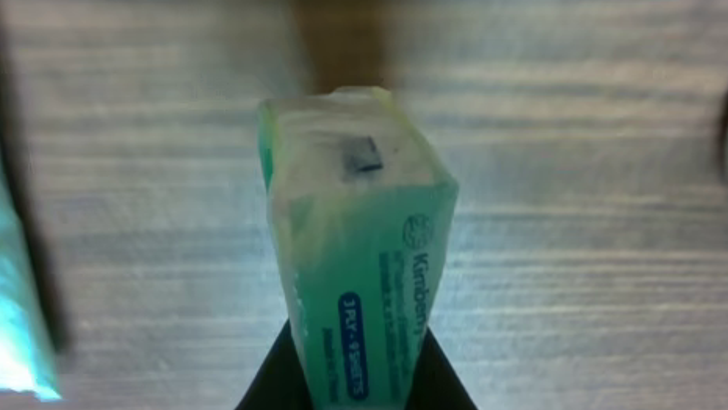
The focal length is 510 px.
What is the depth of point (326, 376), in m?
0.063
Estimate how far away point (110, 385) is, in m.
0.168
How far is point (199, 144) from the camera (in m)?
0.133
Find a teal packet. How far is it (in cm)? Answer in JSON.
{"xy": [364, 188], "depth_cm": 5.9}
